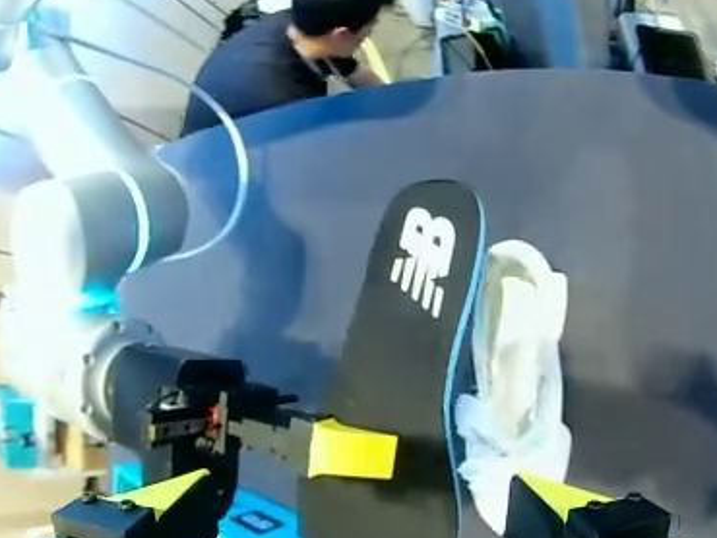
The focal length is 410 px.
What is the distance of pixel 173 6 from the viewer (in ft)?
5.988

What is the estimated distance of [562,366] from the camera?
1.266ft

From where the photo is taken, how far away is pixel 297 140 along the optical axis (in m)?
0.651

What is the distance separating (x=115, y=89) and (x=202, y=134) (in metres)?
1.470

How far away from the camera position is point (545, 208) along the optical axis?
0.437 m

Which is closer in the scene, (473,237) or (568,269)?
(473,237)

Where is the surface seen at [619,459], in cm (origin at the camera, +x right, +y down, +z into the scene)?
(27.3, 18.9, 32.9)

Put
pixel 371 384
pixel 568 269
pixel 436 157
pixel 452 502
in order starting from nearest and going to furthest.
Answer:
1. pixel 452 502
2. pixel 371 384
3. pixel 568 269
4. pixel 436 157

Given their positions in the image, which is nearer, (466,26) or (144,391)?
(144,391)

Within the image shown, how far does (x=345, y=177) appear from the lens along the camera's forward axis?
1.916ft

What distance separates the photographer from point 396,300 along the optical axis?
0.206 meters

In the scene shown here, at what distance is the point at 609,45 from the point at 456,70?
1.540ft

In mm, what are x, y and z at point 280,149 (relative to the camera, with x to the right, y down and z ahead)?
(-131, -203, 666)

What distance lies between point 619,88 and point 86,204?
1.957 ft

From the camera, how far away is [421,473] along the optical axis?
171mm

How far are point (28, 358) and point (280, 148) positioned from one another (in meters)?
0.517

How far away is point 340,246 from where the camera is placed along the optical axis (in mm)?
560

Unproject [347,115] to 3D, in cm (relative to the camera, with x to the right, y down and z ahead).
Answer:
(-1.7, -24.2, 61.2)

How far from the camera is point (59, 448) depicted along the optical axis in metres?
1.351

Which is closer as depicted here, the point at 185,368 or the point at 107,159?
the point at 185,368

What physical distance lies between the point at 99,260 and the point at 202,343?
0.393 m

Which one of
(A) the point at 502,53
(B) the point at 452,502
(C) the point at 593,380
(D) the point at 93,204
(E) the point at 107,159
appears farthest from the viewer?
(A) the point at 502,53

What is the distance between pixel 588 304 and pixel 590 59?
67.5 centimetres
